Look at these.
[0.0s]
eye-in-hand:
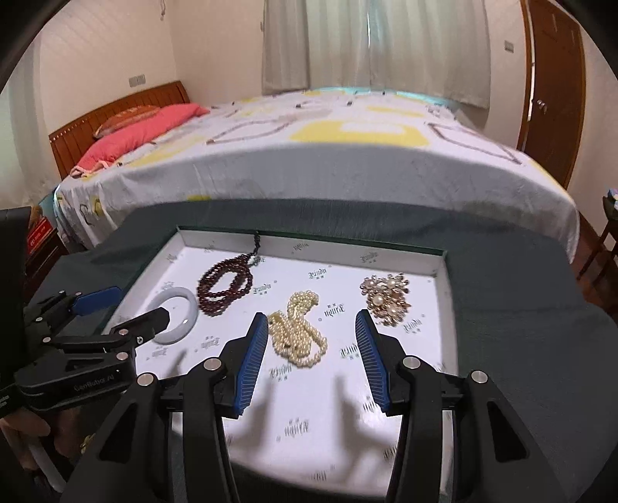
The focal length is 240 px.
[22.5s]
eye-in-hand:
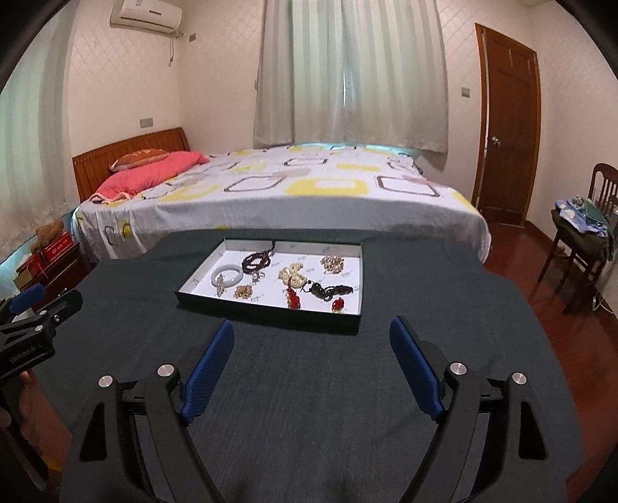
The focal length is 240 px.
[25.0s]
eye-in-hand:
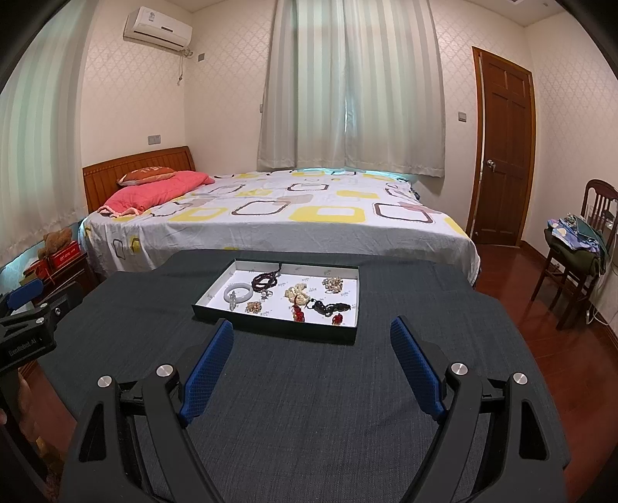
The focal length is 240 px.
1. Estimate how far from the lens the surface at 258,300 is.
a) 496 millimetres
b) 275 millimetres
a)
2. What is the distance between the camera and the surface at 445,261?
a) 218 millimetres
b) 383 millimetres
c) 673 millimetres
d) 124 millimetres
c)
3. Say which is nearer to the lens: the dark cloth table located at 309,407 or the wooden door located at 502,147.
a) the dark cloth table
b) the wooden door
a)
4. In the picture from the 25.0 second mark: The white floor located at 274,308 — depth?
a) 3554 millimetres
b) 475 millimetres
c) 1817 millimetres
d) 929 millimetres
b)
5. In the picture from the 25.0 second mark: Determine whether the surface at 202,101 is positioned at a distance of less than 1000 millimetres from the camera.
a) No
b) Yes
a)
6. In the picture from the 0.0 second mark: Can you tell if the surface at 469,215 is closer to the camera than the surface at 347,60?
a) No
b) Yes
b)
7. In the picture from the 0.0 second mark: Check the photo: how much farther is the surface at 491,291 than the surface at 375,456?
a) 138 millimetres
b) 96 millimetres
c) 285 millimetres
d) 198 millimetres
b)
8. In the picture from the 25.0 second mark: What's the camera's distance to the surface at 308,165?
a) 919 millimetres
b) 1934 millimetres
b)
